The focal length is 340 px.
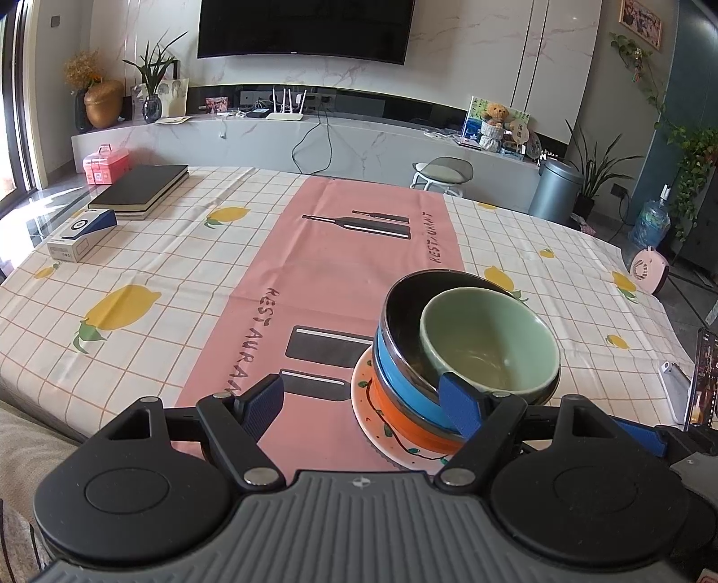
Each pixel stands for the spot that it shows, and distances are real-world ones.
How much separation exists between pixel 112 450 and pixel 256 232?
438mm

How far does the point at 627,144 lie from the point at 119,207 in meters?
2.69

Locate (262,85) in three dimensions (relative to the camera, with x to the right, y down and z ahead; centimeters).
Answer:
(-56.1, -123.4, 158.9)

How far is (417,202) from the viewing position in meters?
0.62

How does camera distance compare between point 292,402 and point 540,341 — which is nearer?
point 540,341

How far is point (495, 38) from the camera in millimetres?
1324

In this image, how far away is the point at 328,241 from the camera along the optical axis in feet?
1.52

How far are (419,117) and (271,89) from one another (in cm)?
87.3

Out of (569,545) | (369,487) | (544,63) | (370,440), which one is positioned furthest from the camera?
(544,63)

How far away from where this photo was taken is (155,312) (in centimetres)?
31.5

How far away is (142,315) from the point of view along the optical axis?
1.015 feet

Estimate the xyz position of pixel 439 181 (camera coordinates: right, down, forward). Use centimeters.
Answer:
(36.3, -53.6, 143.7)

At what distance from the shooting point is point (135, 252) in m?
0.39

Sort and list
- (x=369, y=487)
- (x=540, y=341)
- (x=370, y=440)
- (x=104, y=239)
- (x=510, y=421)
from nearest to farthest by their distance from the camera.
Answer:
(x=369, y=487), (x=510, y=421), (x=540, y=341), (x=370, y=440), (x=104, y=239)

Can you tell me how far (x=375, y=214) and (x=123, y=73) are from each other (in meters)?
2.25

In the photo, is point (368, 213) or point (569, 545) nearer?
point (569, 545)

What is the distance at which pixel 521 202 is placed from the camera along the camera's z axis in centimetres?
171.1

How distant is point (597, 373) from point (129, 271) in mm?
605

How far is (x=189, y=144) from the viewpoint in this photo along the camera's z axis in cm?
157.2

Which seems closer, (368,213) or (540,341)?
(540,341)

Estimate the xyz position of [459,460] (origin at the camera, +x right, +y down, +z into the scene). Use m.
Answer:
(0.022, 0.036, 0.066)

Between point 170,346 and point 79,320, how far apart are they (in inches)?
5.48

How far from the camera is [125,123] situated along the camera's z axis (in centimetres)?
156.0
